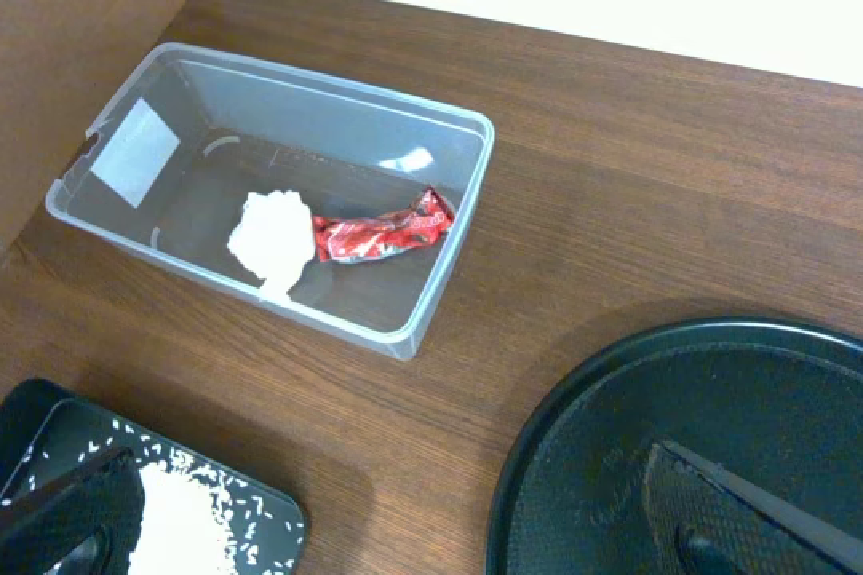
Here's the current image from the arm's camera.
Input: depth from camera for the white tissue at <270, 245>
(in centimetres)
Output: Its depth is about 44.4 centimetres.
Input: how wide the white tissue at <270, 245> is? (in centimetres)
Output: Best guess: 7.5 centimetres.
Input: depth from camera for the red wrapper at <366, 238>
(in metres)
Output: Close to 0.432 metres.
